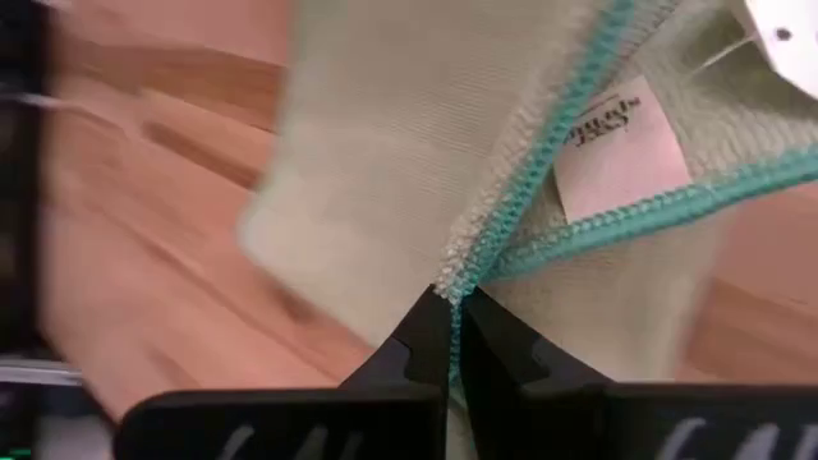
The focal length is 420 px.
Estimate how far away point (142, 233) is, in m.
0.380
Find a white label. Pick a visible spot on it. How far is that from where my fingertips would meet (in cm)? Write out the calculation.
Where the fingertips would meet: pixel (457, 301), depth ≈ 10.9 cm
White label: pixel (601, 145), depth ≈ 16.5 cm
Ahead = object depth - fingertip depth = 16.5 - 10.9 = 5.6 cm
Right of the fingertips ≈ 6.3 cm
Down from the fingertips ≈ -5.3 cm
Straight-line distance = √(ahead² + right² + down²) = √(5.6² + 6.3² + (-5.3)²) = 10.0 cm
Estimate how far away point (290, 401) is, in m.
0.035
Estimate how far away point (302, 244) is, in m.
0.272
